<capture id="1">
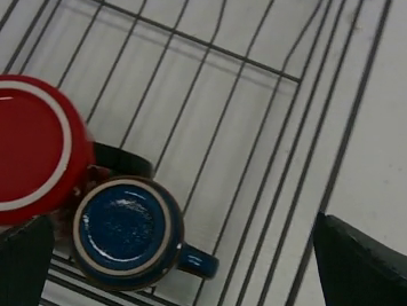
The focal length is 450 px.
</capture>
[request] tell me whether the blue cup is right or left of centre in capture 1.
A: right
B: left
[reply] B
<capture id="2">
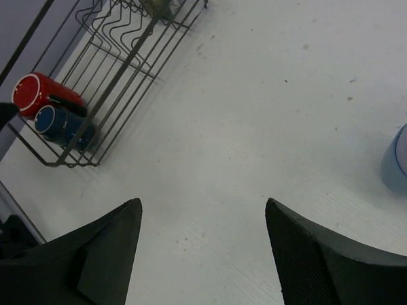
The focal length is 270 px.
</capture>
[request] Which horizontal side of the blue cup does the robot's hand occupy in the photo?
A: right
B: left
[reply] A
